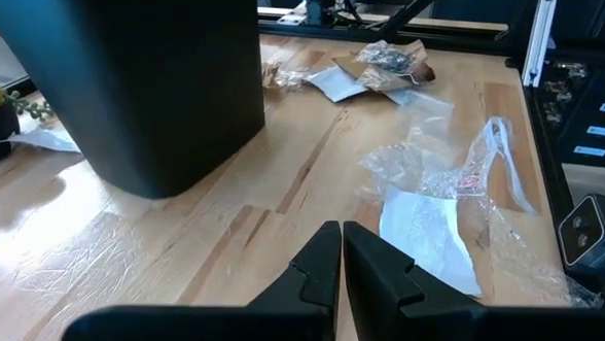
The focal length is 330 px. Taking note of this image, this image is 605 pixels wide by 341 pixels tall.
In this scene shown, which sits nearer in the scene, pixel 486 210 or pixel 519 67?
pixel 486 210

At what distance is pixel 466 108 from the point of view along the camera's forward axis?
17.41 inches

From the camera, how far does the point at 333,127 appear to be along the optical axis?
1.384 ft

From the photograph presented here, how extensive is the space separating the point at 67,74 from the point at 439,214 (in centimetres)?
33.2

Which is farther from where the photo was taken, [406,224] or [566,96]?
[566,96]

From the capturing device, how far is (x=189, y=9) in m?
0.269

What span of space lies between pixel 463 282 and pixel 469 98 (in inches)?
11.91

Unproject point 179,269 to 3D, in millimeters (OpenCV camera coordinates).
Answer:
(-100, 81, 271)

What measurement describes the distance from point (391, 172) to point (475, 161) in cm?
9.6

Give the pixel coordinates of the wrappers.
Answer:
(439, 169)

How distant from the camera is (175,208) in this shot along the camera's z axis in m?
0.324

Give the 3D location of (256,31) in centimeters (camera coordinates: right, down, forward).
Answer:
(-4.9, -14.8, 35.8)

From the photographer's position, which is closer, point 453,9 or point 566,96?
point 566,96

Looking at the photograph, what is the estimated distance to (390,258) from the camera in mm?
75

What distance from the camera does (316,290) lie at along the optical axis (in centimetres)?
6.2

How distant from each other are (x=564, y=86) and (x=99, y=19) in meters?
0.687

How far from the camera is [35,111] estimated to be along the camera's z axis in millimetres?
466

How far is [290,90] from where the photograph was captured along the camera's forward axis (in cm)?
50.4
